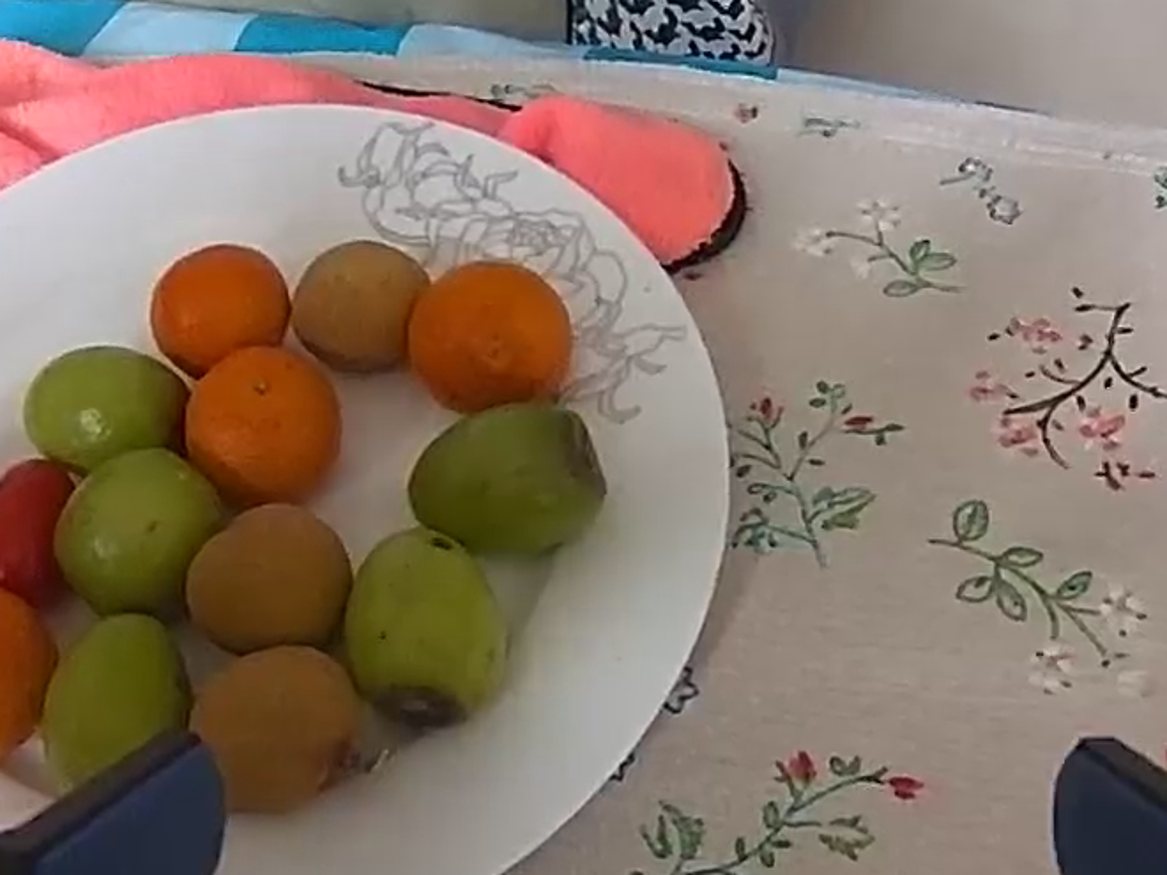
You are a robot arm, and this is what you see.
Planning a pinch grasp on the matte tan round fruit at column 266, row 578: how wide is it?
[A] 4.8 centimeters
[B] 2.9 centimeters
B
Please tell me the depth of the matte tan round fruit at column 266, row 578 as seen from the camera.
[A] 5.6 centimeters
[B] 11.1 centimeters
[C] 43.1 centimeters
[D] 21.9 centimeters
D
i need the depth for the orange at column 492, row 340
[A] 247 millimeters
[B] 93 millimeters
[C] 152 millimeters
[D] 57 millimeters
A
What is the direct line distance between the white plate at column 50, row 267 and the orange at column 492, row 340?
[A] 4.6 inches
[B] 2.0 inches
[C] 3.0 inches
A
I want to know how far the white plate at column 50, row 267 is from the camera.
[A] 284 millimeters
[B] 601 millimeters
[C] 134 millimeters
A
